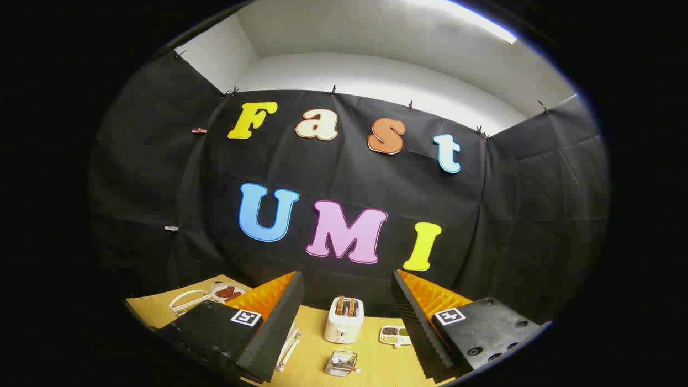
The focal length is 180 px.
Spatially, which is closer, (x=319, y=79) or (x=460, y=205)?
(x=460, y=205)

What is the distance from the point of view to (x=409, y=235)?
2.743ft

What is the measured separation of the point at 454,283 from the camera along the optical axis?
31.39 inches

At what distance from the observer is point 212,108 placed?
980 millimetres

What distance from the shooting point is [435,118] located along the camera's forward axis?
3.201ft

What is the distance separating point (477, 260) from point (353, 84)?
1.542 m

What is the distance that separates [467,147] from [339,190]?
0.876 m

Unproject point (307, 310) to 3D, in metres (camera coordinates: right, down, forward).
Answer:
(-0.180, 0.622, 0.665)

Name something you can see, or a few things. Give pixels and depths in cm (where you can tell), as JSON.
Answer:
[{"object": "white toaster", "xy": [344, 320], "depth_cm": 44.6}, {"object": "small white divided dish", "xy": [394, 335]}, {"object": "white wire dish rack", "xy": [187, 301]}, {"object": "white plate", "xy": [227, 292], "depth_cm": 58.5}, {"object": "small see-through basket", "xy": [340, 363]}, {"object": "wooden table", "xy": [374, 370]}]

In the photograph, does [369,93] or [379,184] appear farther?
[369,93]

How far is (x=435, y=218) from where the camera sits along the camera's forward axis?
851 mm

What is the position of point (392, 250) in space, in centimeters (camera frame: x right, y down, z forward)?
(23.8, 32.1, 82.1)

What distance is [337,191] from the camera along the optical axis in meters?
0.876

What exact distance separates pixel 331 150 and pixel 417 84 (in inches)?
38.79

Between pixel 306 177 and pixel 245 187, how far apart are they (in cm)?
34.1

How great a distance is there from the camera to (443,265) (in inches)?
31.64

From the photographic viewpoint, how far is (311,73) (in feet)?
3.694

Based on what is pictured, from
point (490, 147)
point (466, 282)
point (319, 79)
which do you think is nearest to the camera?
point (466, 282)
